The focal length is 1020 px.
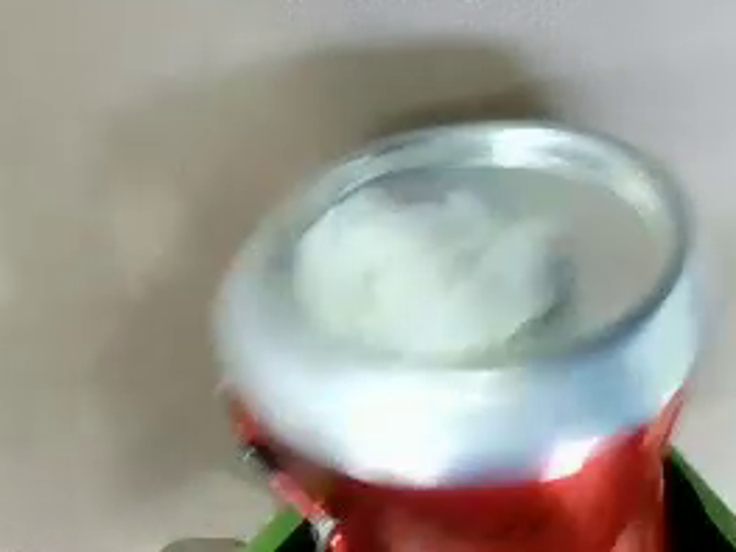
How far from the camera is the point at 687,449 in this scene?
6.64 inches

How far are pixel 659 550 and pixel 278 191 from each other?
0.065m

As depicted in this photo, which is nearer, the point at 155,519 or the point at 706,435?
the point at 155,519

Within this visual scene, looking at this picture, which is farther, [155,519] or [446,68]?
[155,519]

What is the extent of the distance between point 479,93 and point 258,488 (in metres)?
0.066

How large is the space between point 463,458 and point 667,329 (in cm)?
2.6

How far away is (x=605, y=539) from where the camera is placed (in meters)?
0.109

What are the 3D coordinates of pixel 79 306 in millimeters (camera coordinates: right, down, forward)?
(-36, 4, 125)

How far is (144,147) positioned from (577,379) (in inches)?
2.22

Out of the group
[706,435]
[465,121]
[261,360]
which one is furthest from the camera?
[706,435]

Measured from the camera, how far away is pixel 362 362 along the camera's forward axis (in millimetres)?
102

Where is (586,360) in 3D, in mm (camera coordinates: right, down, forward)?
(22, 8, 100)

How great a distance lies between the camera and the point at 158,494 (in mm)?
143

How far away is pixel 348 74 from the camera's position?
0.119 m

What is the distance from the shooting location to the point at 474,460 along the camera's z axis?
0.329 feet

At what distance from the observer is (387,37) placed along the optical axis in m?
0.118

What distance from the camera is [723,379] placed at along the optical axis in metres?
0.162

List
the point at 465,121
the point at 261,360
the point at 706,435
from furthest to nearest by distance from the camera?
1. the point at 706,435
2. the point at 465,121
3. the point at 261,360

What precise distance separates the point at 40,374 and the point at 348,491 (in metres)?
0.046

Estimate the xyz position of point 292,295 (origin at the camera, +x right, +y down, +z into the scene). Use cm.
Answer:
(-0.8, 0.2, 10.7)

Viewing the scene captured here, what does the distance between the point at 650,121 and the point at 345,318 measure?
55 mm

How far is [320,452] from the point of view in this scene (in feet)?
0.343
